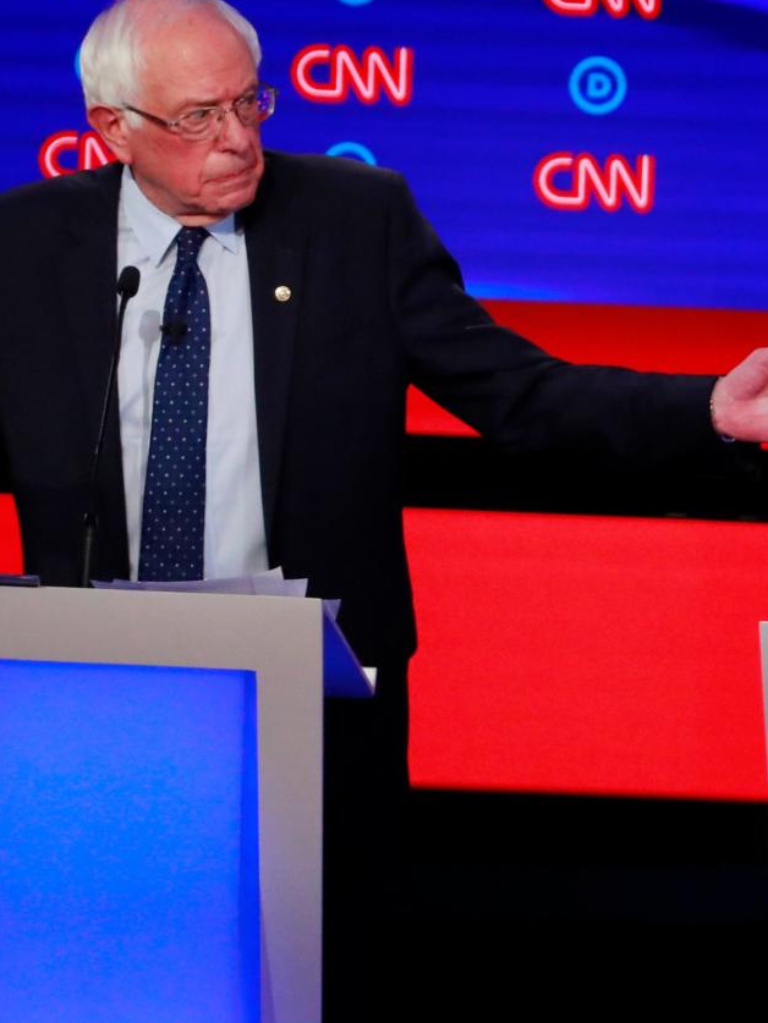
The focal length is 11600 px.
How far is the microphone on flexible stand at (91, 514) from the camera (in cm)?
1164.4
